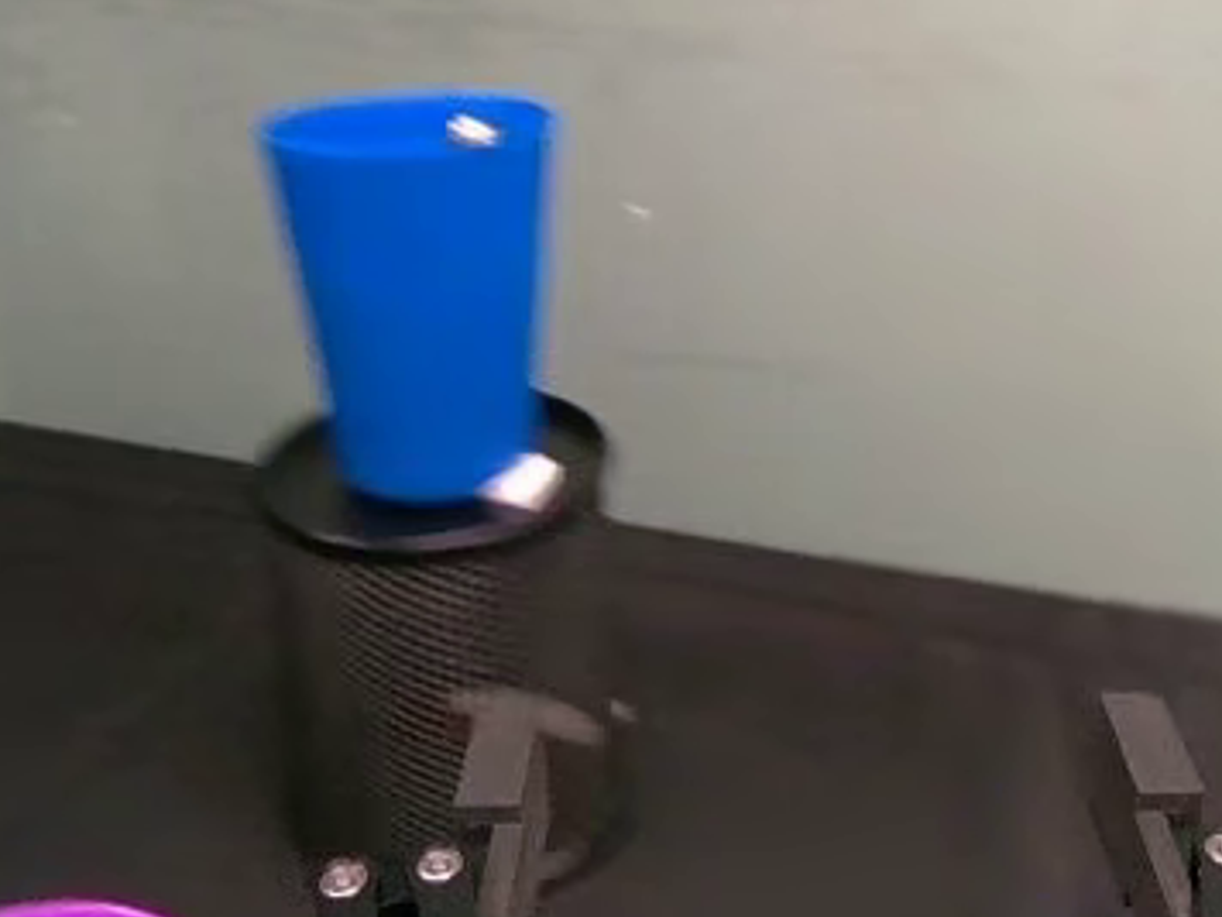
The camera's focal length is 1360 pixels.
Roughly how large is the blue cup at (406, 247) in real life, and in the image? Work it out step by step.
True span ≈ 9.7 cm
Edge pixels: (406, 94), (406, 503)
Span in the image = 503 - 94 = 409 px
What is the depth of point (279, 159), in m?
0.276
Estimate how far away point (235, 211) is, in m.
0.876
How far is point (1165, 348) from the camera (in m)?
0.729
